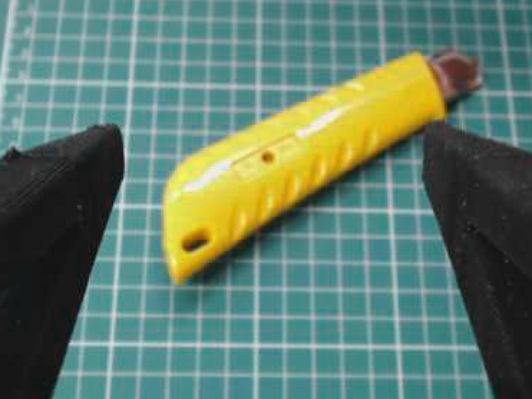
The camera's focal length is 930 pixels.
gripper aperture needed for the cutter located at [306, 158]? Roughly is fine. Tell me briefly. Answer: It's about 30 millimeters across.
Report the depth value at the cutter located at [306, 158]. Roughly is fine. Tell me briefly. Answer: It's roughly 323 millimeters from the lens.
